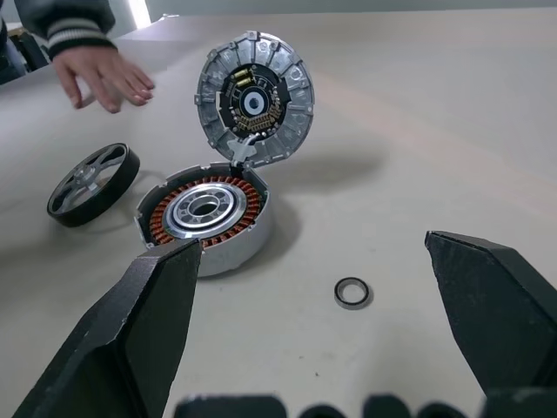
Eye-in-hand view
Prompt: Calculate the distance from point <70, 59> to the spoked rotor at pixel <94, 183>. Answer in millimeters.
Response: 270

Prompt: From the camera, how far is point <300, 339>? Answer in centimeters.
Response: 17.1

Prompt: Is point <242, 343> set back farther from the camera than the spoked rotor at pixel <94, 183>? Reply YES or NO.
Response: NO.

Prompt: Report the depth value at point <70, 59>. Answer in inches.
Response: 17.2

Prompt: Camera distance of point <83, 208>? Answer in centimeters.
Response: 24.8

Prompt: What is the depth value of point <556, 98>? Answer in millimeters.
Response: 313

